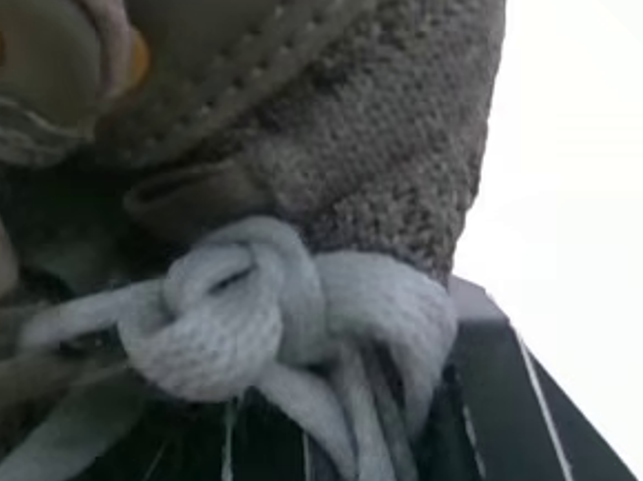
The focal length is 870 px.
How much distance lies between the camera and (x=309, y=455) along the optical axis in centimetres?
6.8

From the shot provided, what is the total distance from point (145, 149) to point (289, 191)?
0.50 inches

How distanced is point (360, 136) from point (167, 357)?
25mm

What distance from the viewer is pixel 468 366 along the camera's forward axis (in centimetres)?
7.4

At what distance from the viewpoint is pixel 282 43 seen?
0.222 feet

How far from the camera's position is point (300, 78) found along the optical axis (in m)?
0.073

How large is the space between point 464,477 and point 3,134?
44mm

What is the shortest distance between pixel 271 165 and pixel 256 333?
0.015m

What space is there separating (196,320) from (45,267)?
0.057ft

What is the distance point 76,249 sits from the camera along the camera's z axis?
78 mm

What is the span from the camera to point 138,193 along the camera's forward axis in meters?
0.076

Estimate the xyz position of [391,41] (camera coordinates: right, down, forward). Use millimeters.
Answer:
(6, -17, 73)

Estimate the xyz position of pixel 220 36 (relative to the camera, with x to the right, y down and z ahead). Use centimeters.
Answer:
(-0.8, -1.6, 6.7)

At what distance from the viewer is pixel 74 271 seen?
0.077 metres

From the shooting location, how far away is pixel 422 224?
0.079 m

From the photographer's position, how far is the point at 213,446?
69 mm

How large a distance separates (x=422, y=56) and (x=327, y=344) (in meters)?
0.025

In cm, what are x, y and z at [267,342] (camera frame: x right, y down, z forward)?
(-0.4, 0.8, 6.9)
